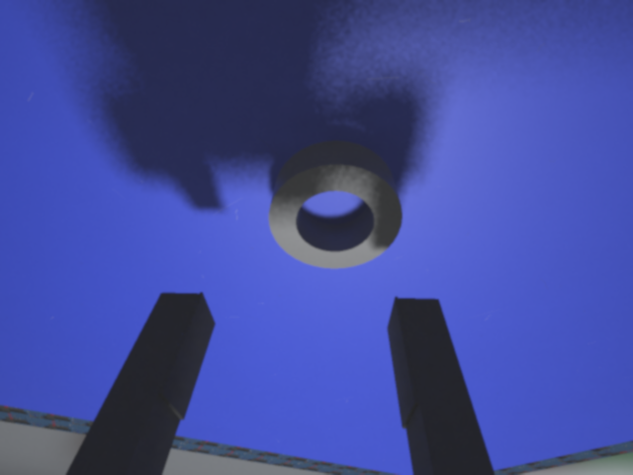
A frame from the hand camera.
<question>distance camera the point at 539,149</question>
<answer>approx. 12.0 centimetres</answer>
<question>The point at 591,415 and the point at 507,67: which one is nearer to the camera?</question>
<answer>the point at 507,67</answer>
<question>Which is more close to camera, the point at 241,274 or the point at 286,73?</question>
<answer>the point at 286,73</answer>
